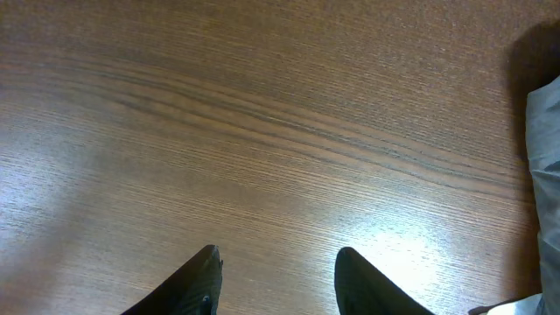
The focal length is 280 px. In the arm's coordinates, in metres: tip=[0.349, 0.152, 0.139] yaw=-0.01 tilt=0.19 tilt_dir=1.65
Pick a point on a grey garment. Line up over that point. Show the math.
Grey garment: at (549, 152)
Going straight down, the gripper lands at: (281, 157)
Offset right in the image ≈ 0.197 m
Offset up in the image ≈ 0.012 m
Image right, in the arm's axes = (cos(yaw), sin(yaw)) = (cos(-0.01), sin(-0.01)) = (1.000, -0.010)
Image up, in the arm's axes = (-sin(yaw), cos(yaw)) = (0.010, 1.000)
Move = offset right × image right + offset up × image up = 0.197 × (1.000, -0.010) + 0.012 × (0.010, 1.000) = (0.197, 0.010) m
New position = tip + move = (0.349, 0.152) + (0.197, 0.010) = (0.546, 0.162) m
Distance to move = √(0.197² + 0.010²) = 0.197 m
Lined up already (within 0.02 m)? 0.197 ≥ 0.02, so no
